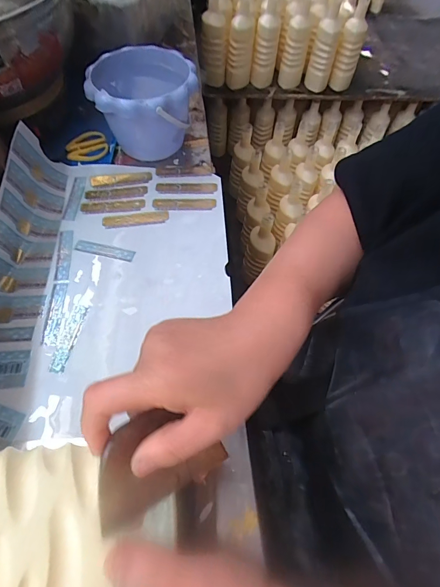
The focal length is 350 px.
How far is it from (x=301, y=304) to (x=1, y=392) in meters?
0.329

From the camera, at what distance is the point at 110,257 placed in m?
0.466

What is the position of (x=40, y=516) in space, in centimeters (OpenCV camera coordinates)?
(-10.4, 12.9, 20.3)

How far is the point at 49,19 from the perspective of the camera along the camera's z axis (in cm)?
43.1

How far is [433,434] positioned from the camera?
0.208 m

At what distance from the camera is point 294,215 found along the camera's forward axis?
1.001m

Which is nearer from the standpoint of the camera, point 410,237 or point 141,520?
point 141,520

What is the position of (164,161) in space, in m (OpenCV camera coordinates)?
(-0.089, -0.212, 0.563)

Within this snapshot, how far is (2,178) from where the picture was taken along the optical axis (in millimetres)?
427

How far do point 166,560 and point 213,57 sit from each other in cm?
124.8

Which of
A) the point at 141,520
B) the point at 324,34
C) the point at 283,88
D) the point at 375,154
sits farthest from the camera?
the point at 283,88

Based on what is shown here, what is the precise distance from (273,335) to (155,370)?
82mm

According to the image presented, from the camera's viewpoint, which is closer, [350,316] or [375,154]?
[350,316]

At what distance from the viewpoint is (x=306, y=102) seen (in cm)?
126.4

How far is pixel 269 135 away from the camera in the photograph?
54.35 inches

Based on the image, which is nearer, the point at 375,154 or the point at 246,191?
the point at 375,154

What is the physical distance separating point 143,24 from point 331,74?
78.2 centimetres

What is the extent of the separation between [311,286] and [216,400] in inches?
4.63

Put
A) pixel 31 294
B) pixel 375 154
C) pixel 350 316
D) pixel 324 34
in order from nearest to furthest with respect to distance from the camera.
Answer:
pixel 350 316, pixel 375 154, pixel 31 294, pixel 324 34

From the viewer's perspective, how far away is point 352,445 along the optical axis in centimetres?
24.7

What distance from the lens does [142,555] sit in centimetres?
20.4

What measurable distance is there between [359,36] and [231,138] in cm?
51.5

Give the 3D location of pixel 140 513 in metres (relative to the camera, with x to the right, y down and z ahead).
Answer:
(-0.049, 0.136, 0.217)
